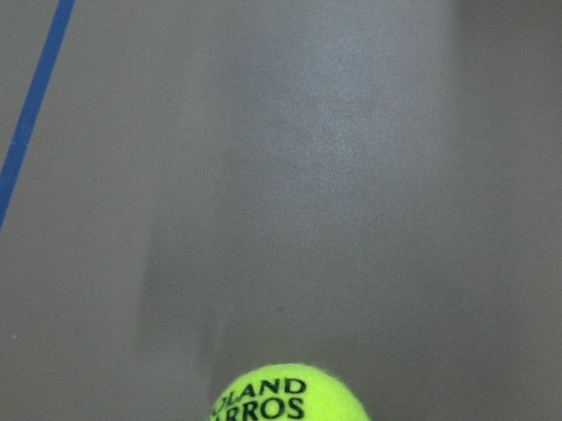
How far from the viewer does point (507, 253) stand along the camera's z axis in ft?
0.677

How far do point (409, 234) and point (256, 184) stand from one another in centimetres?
8.4

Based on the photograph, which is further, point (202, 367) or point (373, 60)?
point (373, 60)

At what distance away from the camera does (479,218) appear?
0.211 m

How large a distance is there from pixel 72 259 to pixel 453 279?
0.639ft

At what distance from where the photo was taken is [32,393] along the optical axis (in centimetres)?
19.3

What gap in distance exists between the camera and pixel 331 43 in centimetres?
23.9

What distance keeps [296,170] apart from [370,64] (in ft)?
0.256

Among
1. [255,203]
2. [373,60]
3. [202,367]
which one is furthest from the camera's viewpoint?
[373,60]

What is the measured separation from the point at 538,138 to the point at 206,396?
8.67 inches

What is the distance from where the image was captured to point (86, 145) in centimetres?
22.5

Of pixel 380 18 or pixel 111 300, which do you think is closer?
pixel 111 300

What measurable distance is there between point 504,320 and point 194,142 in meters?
0.184

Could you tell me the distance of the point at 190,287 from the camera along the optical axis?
20.4 cm

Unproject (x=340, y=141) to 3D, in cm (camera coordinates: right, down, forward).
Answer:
(3.3, -3.7, 22.3)

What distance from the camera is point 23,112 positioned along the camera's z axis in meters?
0.231

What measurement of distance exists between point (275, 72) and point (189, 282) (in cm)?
12.8

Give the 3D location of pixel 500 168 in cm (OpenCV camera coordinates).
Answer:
(11.8, -2.2, 21.8)

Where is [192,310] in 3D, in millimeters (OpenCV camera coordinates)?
(-44, 51, 201)

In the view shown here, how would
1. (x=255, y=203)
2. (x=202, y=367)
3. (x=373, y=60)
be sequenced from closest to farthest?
1. (x=202, y=367)
2. (x=255, y=203)
3. (x=373, y=60)

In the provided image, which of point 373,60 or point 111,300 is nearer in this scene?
point 111,300

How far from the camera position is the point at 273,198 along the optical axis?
21.5cm

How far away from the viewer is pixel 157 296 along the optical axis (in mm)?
204
